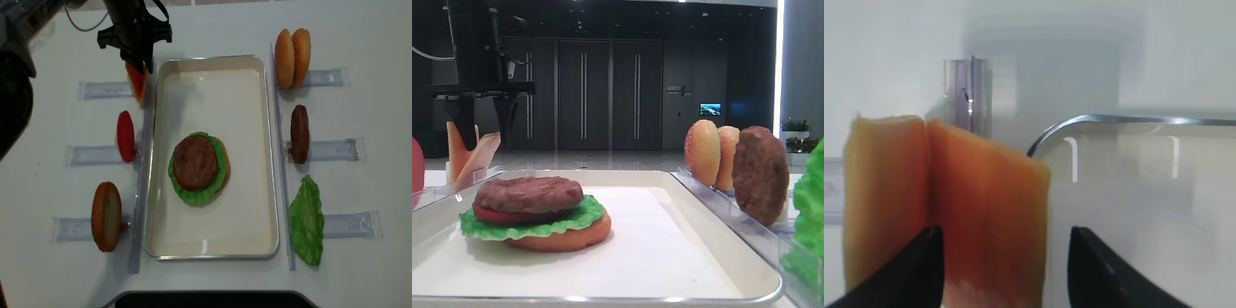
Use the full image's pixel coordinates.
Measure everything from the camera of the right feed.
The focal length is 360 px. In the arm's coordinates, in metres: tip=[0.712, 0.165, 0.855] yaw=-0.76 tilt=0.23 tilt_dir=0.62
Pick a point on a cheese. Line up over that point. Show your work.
Cheese: pixel (989, 232)
Going straight down, the gripper lands at: (1006, 240)
Error right in the picture ≈ -0.006 m
Error up in the picture ≈ 0.004 m
Picture right, in the arm's axes = (cos(yaw), sin(yaw)) = (cos(-0.76), sin(-0.76)) = (0.725, -0.689)
Picture up, in the arm's axes = (-sin(yaw), cos(yaw)) = (0.689, 0.725)
Move = error right × picture right + error up × picture up = -0.006 × (0.725, -0.689) + 0.004 × (0.689, 0.725) = (-0.002, 0.007) m
Target = tip + move = (0.712, 0.165) + (-0.002, 0.007) = (0.710, 0.172) m
Distance to move = √((-0.002)² + 0.007²) = 0.007 m
Already lined up (within 0.02 m)? 0.007 < 0.02, so yes
